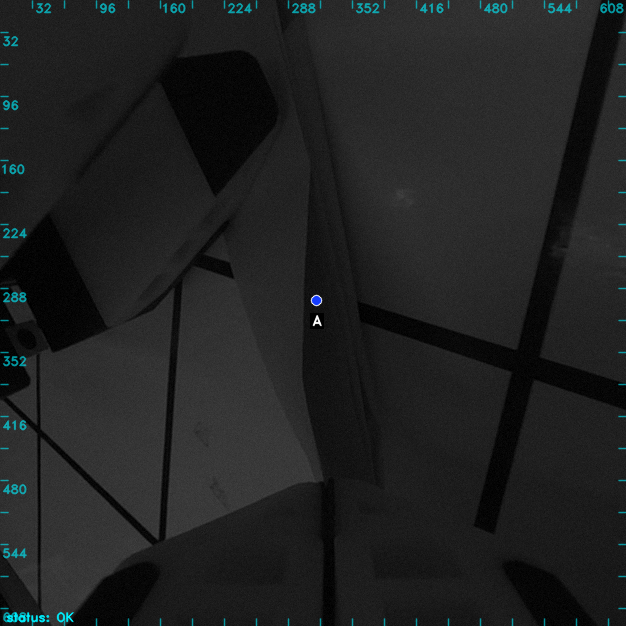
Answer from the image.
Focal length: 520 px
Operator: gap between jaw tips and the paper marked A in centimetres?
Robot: 4.2 cm
